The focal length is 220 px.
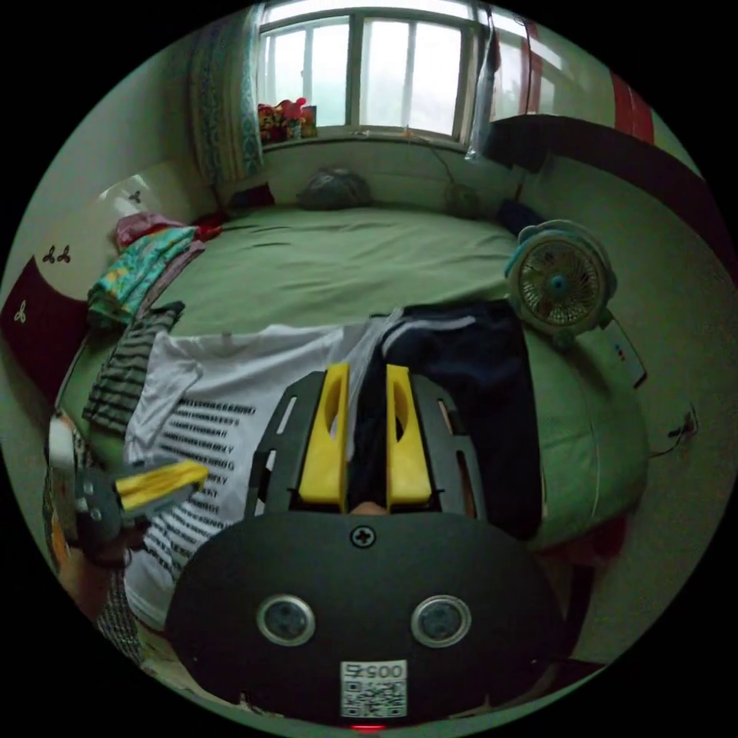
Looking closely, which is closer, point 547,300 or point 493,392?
point 493,392

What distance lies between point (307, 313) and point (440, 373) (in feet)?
1.164

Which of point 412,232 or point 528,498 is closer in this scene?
point 528,498

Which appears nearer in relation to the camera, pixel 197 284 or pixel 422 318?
pixel 422 318

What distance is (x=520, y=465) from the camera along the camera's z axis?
206mm

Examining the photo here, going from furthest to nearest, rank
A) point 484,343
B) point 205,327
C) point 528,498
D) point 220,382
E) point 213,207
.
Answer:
point 213,207, point 205,327, point 220,382, point 484,343, point 528,498

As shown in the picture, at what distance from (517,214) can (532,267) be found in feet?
3.146

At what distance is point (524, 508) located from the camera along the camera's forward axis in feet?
0.619

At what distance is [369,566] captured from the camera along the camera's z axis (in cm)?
3.8

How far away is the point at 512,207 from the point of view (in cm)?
91.8

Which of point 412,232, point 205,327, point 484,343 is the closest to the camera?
point 484,343

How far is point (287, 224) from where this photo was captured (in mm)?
842

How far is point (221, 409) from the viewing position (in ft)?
1.101

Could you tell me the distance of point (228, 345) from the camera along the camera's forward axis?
1.264ft

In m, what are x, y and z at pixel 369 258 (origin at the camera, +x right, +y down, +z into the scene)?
(-0.009, -0.360, 0.624)

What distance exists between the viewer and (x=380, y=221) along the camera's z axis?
853 mm

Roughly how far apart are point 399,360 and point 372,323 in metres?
0.137

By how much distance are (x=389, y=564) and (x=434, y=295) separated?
545mm

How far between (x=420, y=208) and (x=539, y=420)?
4.174ft

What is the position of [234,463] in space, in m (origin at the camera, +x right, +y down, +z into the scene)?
(-0.217, 0.142, 0.282)

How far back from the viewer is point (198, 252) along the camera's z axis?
0.715 meters

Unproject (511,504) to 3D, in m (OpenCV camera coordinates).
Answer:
(0.158, 0.149, 0.186)

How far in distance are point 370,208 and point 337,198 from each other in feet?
0.618
